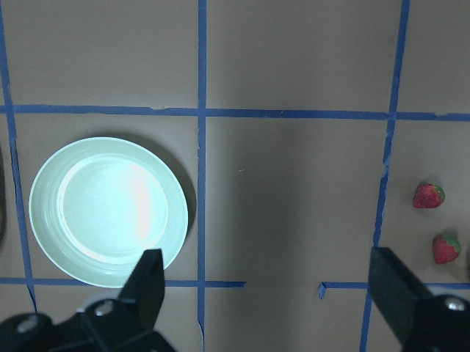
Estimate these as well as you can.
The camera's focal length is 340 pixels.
Q: What sign is the red strawberry @ <429, 196>'s horizontal offset from centre if leftward counts as positive, negative or positive?
[A] negative
[B] positive
A: A
Q: Moving sideways at a steady speed, the red strawberry @ <429, 196> would exit the picture slowest by heading which way, right or left?
[A] right
[B] left
A: B
